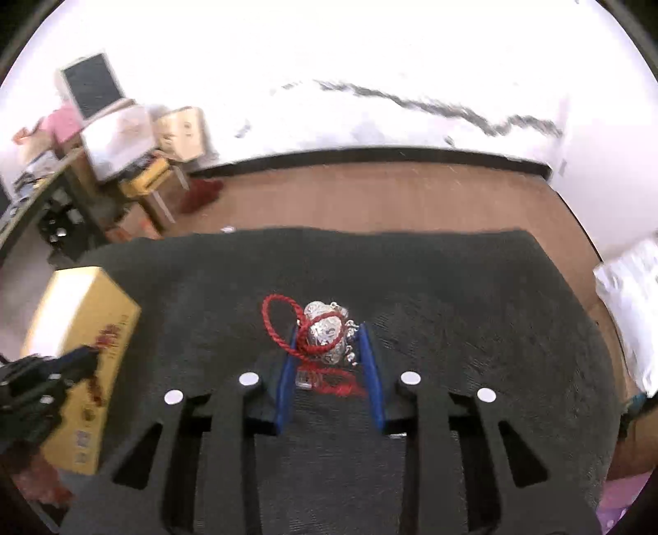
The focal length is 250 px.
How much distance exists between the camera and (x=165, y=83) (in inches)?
39.85

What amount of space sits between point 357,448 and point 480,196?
1302 mm

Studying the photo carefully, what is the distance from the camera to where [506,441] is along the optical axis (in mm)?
46

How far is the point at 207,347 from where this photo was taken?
0.27 metres

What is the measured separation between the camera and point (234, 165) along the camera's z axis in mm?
1516

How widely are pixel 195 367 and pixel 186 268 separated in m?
0.18

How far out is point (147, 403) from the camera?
225 millimetres

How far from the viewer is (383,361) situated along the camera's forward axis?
8.7 cm

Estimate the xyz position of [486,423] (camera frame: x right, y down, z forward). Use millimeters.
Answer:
(44, 43, 51)

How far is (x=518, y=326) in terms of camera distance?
0.23m

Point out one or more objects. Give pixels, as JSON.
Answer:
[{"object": "crinkled silver pendant", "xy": [327, 336]}]

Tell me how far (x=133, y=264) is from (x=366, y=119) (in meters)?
1.29

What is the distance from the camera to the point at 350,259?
333mm

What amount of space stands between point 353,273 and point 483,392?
25.7 centimetres

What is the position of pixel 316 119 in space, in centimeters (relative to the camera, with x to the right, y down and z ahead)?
(-7.9, -84.8, 124.0)

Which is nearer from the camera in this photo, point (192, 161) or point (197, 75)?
point (197, 75)

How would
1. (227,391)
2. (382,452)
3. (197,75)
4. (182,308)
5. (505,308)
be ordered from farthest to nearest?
(197,75), (182,308), (505,308), (382,452), (227,391)

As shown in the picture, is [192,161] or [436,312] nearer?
[436,312]
